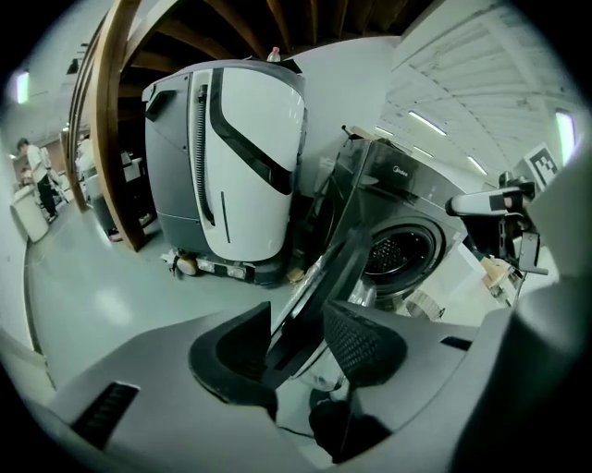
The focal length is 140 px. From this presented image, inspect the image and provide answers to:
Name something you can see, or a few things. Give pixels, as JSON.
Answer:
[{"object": "open door", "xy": [321, 274]}]

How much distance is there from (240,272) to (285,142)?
749mm

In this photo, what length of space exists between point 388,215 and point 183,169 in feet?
2.49

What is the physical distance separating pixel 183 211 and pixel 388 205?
2.656ft

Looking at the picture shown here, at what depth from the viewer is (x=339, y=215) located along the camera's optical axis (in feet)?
1.63

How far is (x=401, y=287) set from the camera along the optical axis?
632mm

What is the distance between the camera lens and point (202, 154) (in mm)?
398

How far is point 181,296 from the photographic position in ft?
2.38

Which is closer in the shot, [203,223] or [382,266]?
[203,223]

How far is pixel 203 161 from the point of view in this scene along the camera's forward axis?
1.354 feet

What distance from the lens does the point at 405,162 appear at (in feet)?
1.02

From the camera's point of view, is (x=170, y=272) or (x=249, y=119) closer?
(x=249, y=119)

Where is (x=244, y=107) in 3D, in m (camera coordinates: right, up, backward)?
(-0.163, 0.399, -0.338)

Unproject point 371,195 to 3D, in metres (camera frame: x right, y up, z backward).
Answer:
(0.231, 0.118, -0.394)

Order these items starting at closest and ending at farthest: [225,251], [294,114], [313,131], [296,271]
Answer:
[294,114], [225,251], [296,271], [313,131]

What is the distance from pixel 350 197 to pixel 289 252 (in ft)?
2.51

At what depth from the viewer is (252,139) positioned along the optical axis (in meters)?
0.40

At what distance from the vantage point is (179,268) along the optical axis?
76.7cm
